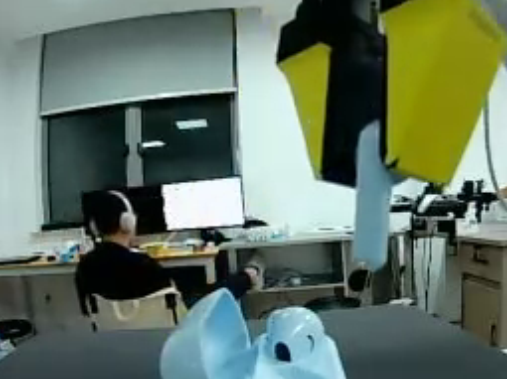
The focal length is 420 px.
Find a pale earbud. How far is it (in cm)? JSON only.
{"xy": [370, 199], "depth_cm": 8.6}
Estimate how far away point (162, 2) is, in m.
2.581
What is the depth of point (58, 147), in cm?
291.0
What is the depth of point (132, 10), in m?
2.612
